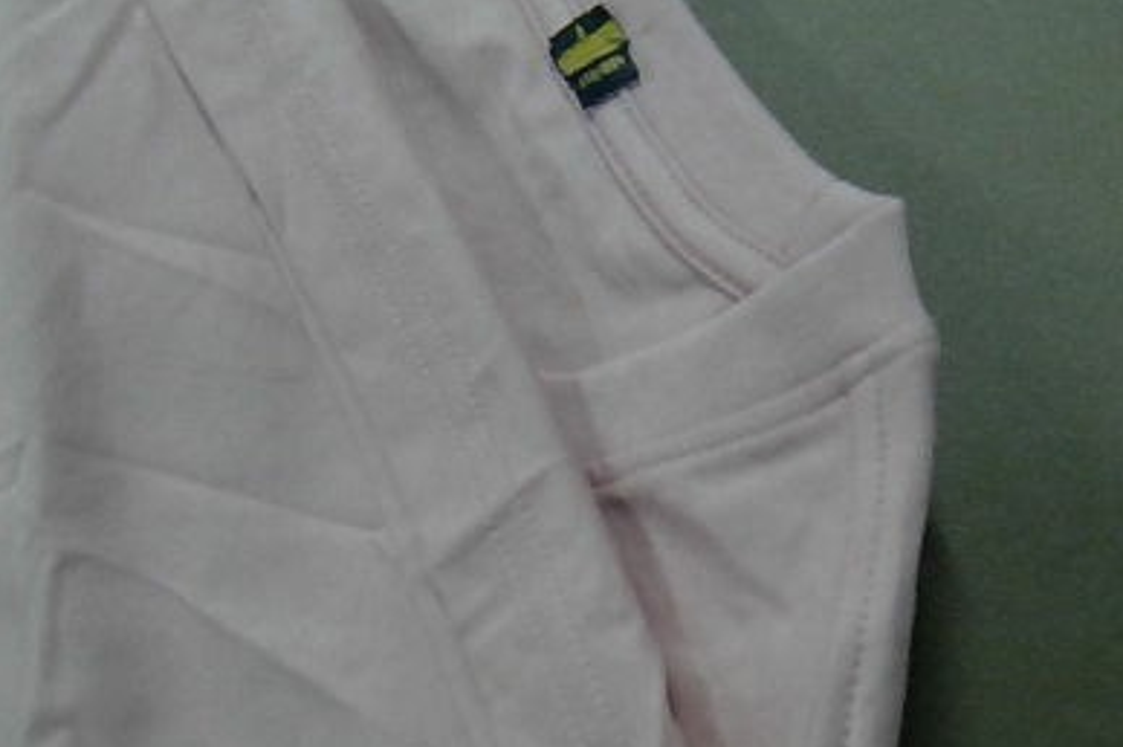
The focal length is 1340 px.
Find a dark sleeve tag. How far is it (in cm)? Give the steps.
Location: (591, 53)
Endpoints: (564, 74), (626, 37)
Apparent size = sqrt((626 - 564)^2 + (74 - 37)^2) = 72 px
Real size: about 1.2 cm
Depth = focal length * real size / apparent size = 1340 * 1.2 / 72 = 22.3 cm
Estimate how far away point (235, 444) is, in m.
0.246
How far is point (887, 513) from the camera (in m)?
0.202
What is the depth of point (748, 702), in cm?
20.3
